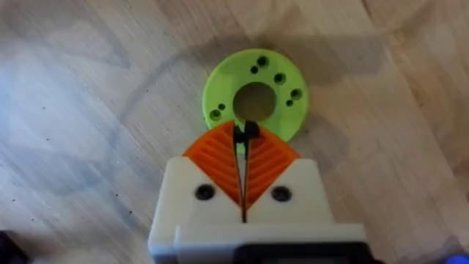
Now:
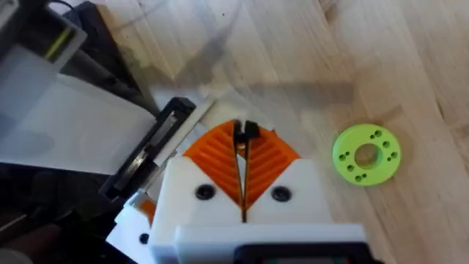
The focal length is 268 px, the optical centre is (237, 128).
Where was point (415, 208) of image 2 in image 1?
[338, 165]
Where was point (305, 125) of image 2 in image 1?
[148, 69]
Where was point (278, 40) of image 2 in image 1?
out of view
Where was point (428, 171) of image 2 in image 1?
[347, 106]
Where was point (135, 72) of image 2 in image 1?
out of view
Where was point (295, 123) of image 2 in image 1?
[131, 69]
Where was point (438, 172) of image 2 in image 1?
[362, 106]
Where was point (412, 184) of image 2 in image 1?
[327, 131]
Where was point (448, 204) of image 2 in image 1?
[382, 151]
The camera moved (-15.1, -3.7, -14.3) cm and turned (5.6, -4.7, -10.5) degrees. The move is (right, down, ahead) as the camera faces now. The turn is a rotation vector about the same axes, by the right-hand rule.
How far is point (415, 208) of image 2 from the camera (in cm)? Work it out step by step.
Same point in image 1: (338, 165)
Lens distortion: small
Corrected for the turn = (338, 165) rotated by (-5.6, 4.7, 10.5) degrees = (355, 215)
Shift in x = 355 - 415 = -60 px
Pixels from centre = 355 - 237 = 118 px
Depth = (focal length · move right - pixels from centre · move ahead) / shift = (268 · (-15.1) - 118 · (-14.3)) / (-60) = (-4046.8 - (-1687.4)) / (-60) = -2359.4 / (-60) = 39.3 cm
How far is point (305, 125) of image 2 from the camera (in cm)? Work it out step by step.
Same point in image 1: (148, 69)
Lens distortion: small
Corrected for the turn = (148, 69) rotated by (-5.6, 4.7, 10.5) degrees = (182, 84)
Shift in x = 182 - 305 = -123 px
Pixels from centre = 182 - 237 = -55 px
Depth = (focal length · move right - pixels from centre · move ahead) / shift = (268 · (-15.1) - (-55) · (-14.3)) / (-123) = (-4046.8 - 786.5) / (-123) = -4833.3 / (-123) = 39.3 cm
